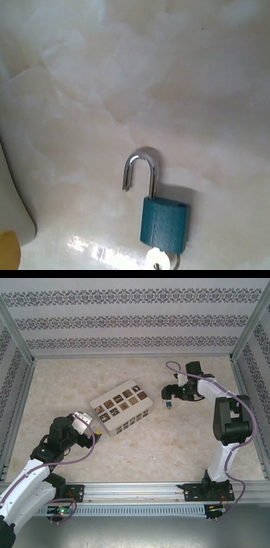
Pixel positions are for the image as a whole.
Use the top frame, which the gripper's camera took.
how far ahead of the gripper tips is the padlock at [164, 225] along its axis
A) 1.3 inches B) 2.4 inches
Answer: A) 1.3 inches
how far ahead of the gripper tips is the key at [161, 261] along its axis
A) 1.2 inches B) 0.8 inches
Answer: A) 1.2 inches
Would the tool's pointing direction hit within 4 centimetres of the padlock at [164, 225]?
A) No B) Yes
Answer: B) Yes
